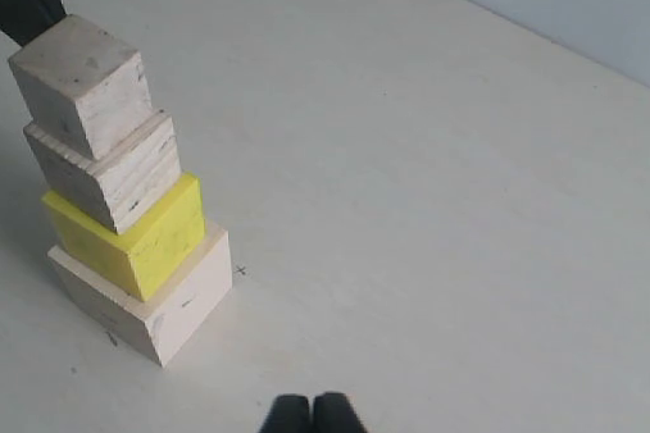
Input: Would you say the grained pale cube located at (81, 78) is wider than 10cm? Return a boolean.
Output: False
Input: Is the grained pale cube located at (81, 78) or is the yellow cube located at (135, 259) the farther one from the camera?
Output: The yellow cube.
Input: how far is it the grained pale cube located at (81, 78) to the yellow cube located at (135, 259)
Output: 10.5cm.
